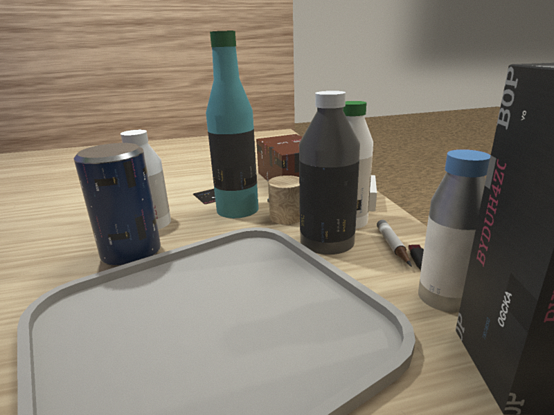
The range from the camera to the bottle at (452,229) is 28.7 centimetres.
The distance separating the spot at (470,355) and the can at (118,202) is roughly 33.3 centimetres.
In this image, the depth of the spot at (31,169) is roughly 75.5 centimetres.
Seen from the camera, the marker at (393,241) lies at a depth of 40.6 centimetres.
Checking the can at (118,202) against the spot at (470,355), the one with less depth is the spot at (470,355).
